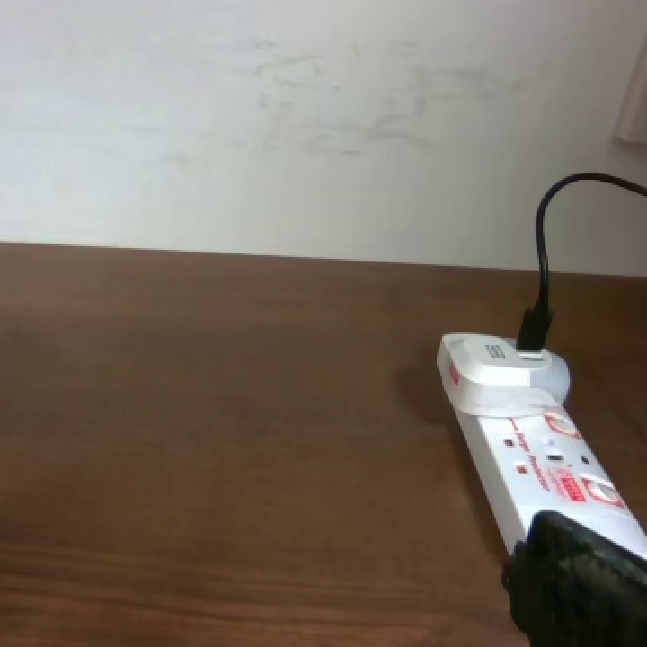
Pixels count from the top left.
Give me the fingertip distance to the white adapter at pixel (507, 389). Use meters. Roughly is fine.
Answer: Straight-line range from the fingertips to the white adapter at pixel (507, 389): 0.29 meters.
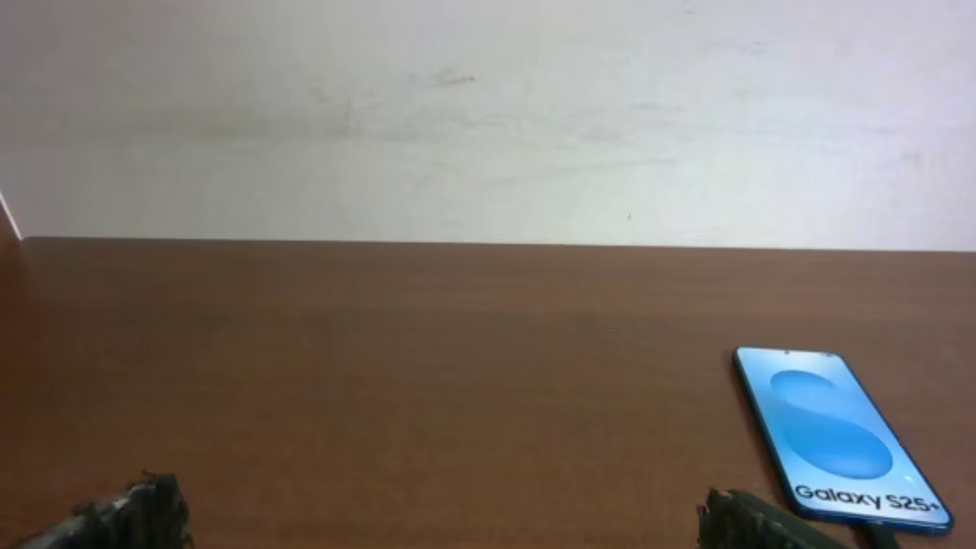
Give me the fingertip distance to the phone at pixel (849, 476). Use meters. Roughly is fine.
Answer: Straight-line range from the fingertips to the phone at pixel (849, 476): 0.32 meters.
